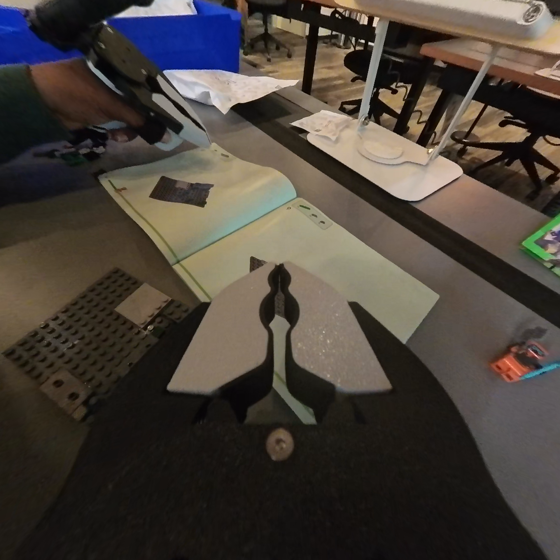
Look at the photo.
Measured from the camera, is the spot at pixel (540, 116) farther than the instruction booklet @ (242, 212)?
yes
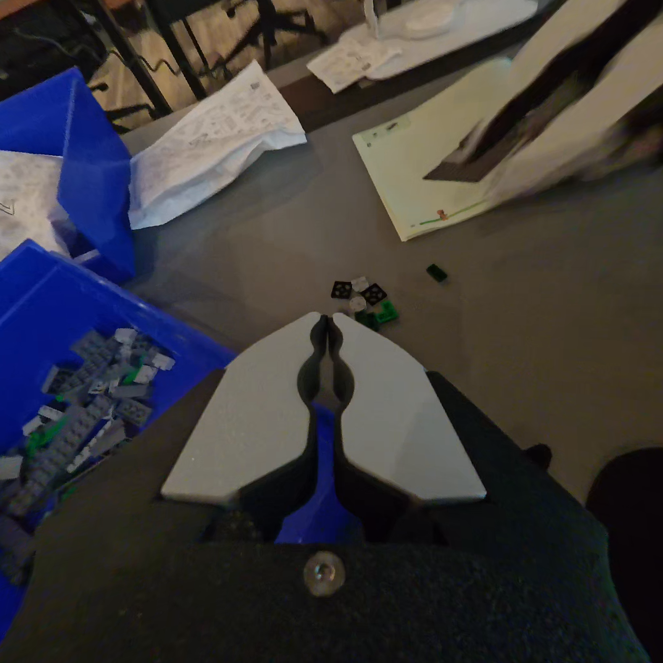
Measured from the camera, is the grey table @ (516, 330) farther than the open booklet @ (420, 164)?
no
